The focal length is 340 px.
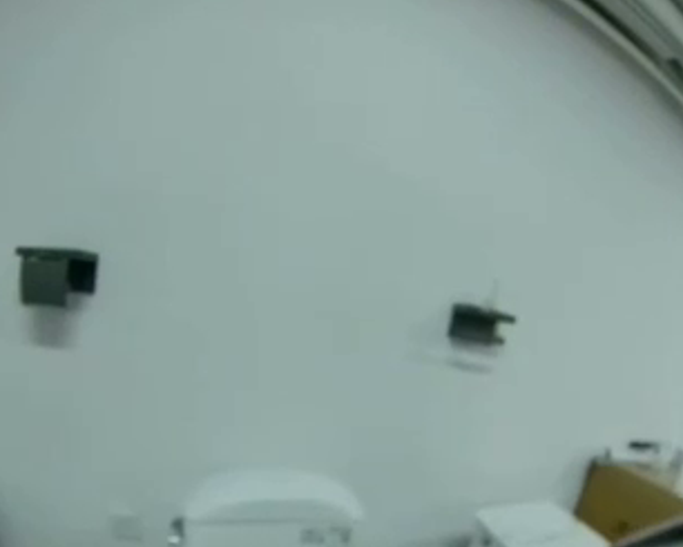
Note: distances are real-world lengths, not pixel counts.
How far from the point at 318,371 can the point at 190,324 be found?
34.9 centimetres

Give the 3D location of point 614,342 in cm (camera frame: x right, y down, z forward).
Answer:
(110.9, 20.2, 112.8)

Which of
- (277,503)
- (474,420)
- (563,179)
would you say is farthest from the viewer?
(563,179)

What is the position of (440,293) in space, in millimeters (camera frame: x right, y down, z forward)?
(284, 50, 959)

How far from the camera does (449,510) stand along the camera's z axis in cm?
90.6

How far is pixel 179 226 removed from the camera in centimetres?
82.4

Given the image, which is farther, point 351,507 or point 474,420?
point 474,420

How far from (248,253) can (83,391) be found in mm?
564

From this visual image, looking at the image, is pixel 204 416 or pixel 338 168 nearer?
pixel 204 416

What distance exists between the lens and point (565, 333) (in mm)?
1062

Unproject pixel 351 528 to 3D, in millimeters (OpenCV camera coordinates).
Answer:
(18, 496, 532)

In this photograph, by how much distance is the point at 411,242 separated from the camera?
0.952m

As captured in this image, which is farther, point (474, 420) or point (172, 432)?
point (474, 420)

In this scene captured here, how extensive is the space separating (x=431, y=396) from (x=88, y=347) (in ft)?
3.153

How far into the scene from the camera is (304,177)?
0.903 meters

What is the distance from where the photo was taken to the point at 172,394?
30.44 inches

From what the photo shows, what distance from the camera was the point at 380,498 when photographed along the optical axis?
860mm

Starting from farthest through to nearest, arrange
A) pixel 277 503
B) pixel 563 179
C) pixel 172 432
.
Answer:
pixel 563 179 > pixel 172 432 > pixel 277 503

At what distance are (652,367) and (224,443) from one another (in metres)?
1.837

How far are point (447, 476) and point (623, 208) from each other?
4.195 feet

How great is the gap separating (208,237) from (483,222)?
769 mm

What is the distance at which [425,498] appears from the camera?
0.891 meters

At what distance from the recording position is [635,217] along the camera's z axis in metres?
1.201
